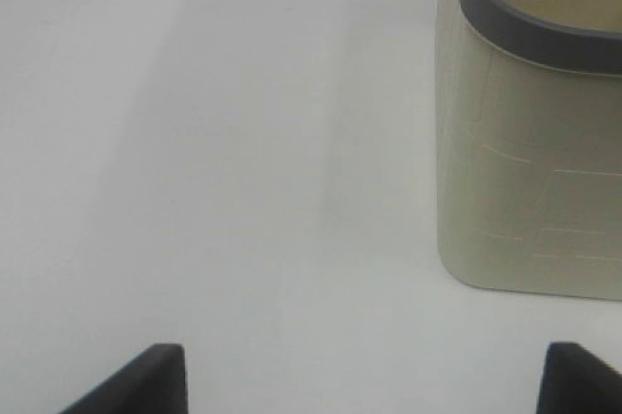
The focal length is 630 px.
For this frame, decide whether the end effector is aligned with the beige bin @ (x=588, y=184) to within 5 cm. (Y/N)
N
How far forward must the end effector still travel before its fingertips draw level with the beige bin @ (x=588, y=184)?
About 0.205 m, forward only.
